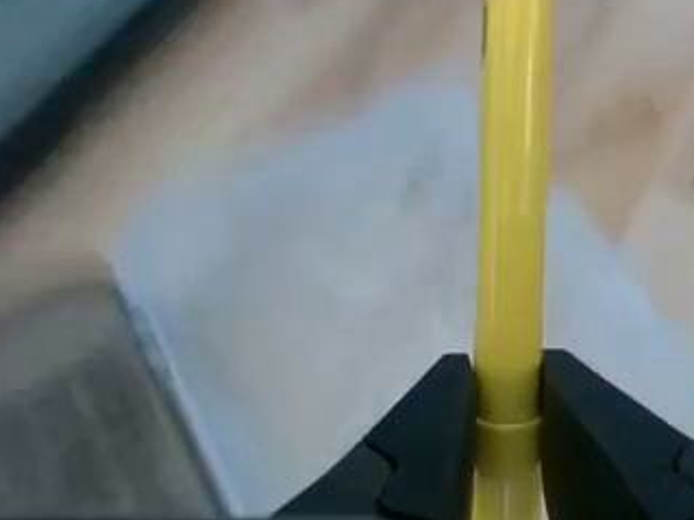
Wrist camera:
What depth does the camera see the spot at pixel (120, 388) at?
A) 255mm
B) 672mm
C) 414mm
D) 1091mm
A)

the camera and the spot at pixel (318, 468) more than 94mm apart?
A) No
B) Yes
B)

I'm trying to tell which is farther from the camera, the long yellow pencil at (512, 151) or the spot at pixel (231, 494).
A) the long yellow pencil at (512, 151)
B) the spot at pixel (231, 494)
B)

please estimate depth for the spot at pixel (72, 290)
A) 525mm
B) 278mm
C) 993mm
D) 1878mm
B)

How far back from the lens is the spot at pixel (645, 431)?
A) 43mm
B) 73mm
B)

